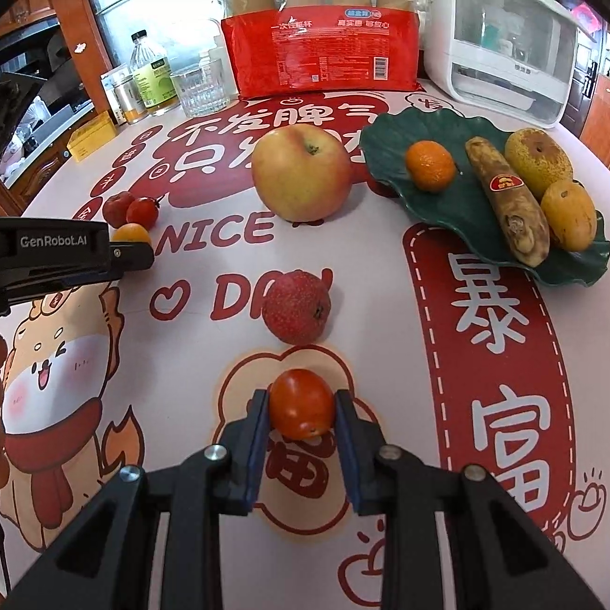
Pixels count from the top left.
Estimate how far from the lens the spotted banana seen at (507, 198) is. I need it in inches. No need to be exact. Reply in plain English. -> Depth: 5 inches.
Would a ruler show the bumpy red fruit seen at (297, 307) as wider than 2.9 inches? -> No
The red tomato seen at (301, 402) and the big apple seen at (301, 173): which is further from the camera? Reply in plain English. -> The more distant is the big apple.
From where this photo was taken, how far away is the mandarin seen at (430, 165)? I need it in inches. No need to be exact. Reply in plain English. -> The mandarin seen at (430, 165) sits about 6 inches away.
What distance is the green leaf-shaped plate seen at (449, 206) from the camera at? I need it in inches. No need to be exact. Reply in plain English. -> Around 7 inches.
